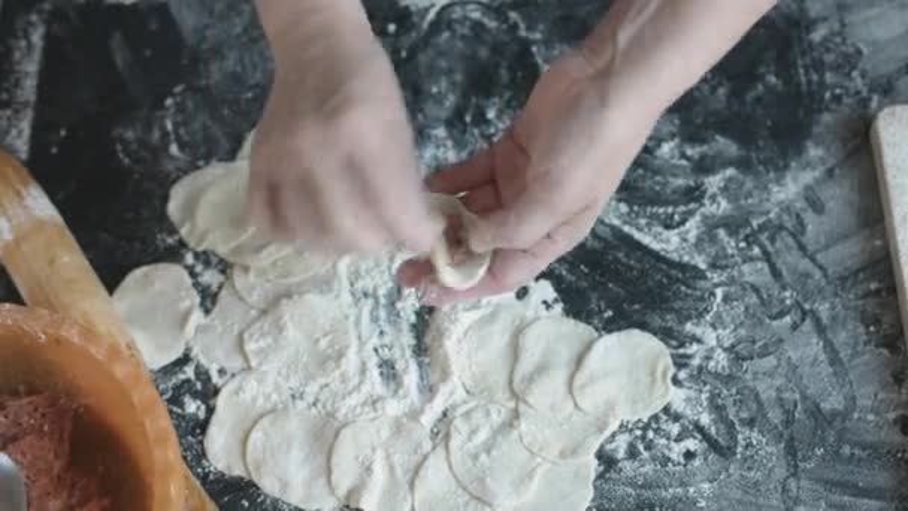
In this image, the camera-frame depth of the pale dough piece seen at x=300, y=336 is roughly four feet.
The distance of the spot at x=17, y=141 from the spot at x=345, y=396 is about one foot.
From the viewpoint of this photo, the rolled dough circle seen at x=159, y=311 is four feet away.
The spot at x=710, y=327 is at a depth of four feet.
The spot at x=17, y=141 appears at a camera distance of four feet.
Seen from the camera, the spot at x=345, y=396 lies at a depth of four feet.
